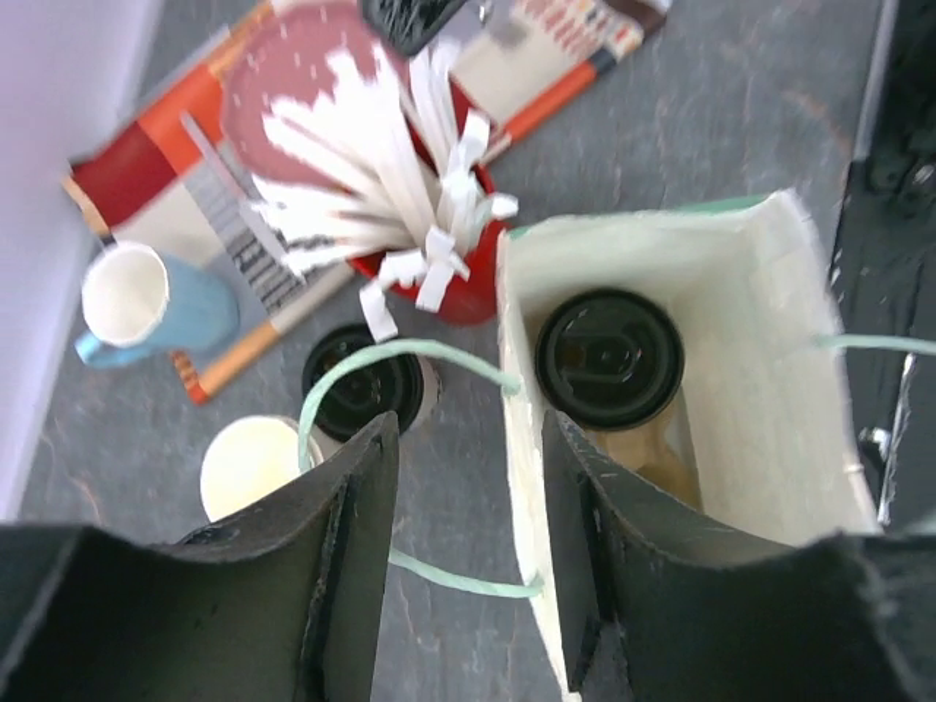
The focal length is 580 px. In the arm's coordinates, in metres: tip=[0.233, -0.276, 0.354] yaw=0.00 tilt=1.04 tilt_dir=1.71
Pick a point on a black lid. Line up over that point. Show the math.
Black lid: pixel (609, 350)
Where the gripper would land: (572, 431)
Error right in the picture: about 0.034 m
Error up in the picture: about 0.047 m
Picture right, in the arm's axes = (cos(yaw), sin(yaw)) = (cos(0.00), sin(0.00)) = (1.000, 0.000)
Picture up, in the arm's axes = (-sin(yaw), cos(yaw)) = (0.000, 1.000)
Move = error right * picture right + error up * picture up = 0.034 * (1.000, 0.000) + 0.047 * (0.000, 1.000) = (0.034, 0.047) m
Goal = tip + move = (0.233, -0.276) + (0.034, 0.047) = (0.267, -0.229) m
Distance to move = sqrt(0.034^2 + 0.047^2) = 0.058 m
Lined up before the move (within 0.02 m)? 0.058 >= 0.02, so no
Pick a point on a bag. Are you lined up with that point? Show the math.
Bag: pixel (688, 256)
Where the gripper would land: (572, 431)
Error right in the picture: about 0.074 m
Error up in the picture: about 0.084 m
Picture right, in the arm's axes = (cos(yaw), sin(yaw)) = (cos(0.00), sin(0.00)) = (1.000, 0.000)
Picture up, in the arm's axes = (-sin(yaw), cos(yaw)) = (0.000, 1.000)
Move = error right * picture right + error up * picture up = 0.074 * (1.000, 0.000) + 0.084 * (0.000, 1.000) = (0.074, 0.084) m
Goal = tip + move = (0.233, -0.276) + (0.074, 0.084) = (0.307, -0.192) m
Distance to move = sqrt(0.074^2 + 0.084^2) = 0.112 m
Lined up (within 0.02 m)? 0.112 >= 0.02, so no
